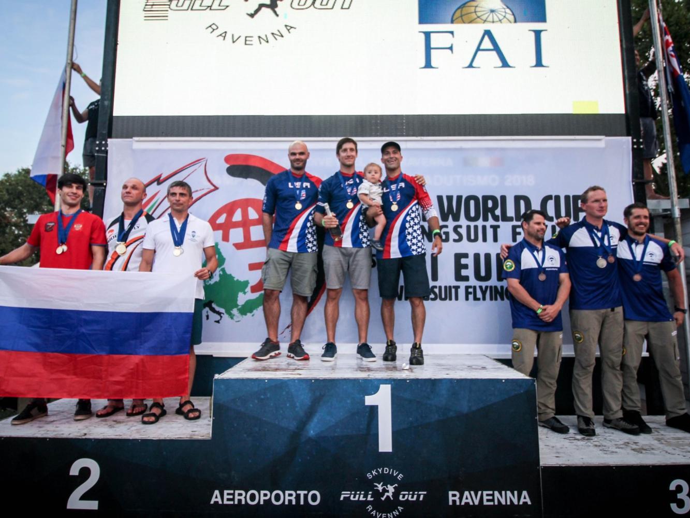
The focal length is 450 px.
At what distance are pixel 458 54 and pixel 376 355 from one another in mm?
2955

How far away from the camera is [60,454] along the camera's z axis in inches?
111

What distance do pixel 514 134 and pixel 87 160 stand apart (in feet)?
14.1

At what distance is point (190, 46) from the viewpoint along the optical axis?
4.38m

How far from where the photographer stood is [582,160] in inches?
167

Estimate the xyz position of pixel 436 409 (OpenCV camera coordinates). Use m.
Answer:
(0.56, 0.92, 2.73)

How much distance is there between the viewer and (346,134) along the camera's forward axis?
4305 mm

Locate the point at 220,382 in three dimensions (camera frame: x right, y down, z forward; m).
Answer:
(-0.77, 0.76, 2.77)

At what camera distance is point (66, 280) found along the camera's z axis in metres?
3.36

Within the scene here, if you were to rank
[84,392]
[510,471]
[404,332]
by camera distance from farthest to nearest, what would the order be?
[404,332] → [84,392] → [510,471]

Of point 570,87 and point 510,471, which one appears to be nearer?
point 510,471

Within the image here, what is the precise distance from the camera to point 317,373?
293 cm

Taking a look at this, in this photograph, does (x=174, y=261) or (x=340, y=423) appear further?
(x=174, y=261)

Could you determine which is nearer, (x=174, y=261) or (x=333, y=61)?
(x=174, y=261)

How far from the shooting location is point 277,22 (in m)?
4.40

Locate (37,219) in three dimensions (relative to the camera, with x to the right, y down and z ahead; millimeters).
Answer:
(-2807, -356, 4104)

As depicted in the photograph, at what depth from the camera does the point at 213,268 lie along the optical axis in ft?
11.6

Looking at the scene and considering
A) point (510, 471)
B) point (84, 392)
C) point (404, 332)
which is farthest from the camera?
point (404, 332)

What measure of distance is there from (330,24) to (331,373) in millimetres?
3389

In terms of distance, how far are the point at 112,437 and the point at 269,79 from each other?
3323 mm

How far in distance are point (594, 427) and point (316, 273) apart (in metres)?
2.52

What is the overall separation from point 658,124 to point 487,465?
12.4 meters

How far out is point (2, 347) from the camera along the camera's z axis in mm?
3248
